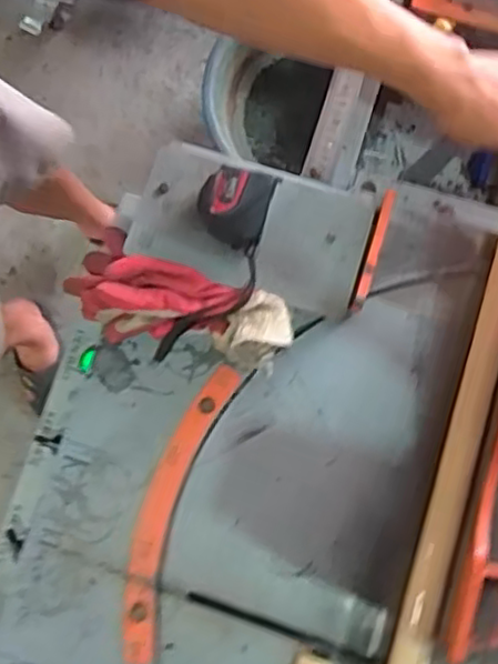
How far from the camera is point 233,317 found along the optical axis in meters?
0.624

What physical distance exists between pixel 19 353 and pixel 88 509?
0.722 metres

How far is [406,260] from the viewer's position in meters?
0.661

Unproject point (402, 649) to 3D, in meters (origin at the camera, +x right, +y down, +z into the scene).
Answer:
(0.122, 0.245, 0.619)

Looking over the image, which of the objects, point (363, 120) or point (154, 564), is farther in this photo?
point (363, 120)

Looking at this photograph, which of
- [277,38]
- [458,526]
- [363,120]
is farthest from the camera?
[363,120]

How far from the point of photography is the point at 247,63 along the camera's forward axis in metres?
1.415

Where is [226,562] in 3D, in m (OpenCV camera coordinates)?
(-0.018, 0.190, 0.657)

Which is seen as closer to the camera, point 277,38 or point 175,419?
point 277,38

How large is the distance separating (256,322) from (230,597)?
23.2 centimetres

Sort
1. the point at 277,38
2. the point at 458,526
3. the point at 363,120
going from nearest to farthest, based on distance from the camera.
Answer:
the point at 277,38
the point at 458,526
the point at 363,120

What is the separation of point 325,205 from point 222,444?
22.8 cm

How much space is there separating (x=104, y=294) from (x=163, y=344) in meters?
0.072

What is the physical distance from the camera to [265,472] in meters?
0.658

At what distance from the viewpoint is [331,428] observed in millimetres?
654

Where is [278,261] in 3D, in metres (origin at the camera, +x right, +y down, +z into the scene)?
(0.026, -0.063, 0.632)

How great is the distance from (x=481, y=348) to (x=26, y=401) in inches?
38.66

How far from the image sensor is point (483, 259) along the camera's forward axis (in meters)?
0.646

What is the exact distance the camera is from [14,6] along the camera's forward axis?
1.462 meters

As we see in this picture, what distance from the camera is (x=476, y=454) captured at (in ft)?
2.016

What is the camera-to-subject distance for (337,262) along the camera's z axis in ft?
2.053

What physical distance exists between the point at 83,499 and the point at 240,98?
959 millimetres

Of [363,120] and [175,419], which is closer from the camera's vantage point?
[175,419]
